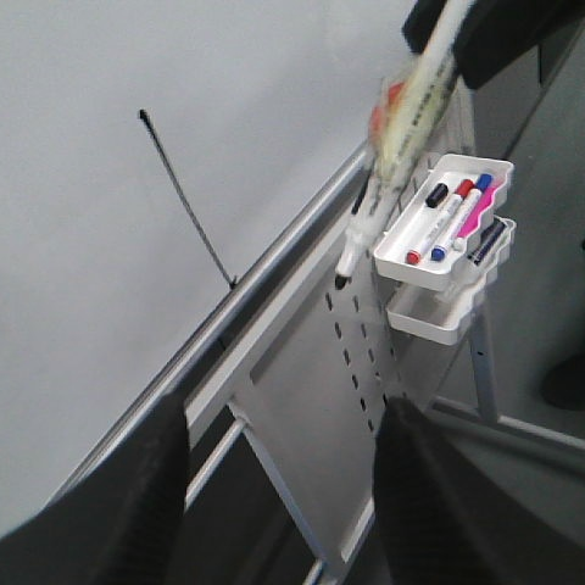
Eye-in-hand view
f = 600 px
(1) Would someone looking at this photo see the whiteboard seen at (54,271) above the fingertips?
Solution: yes
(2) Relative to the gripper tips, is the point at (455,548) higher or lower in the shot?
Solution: lower
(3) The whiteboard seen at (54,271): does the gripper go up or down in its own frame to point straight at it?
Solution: down
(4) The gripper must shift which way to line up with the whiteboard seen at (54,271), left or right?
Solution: left
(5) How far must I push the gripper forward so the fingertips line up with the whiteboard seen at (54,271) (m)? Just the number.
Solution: 0.211
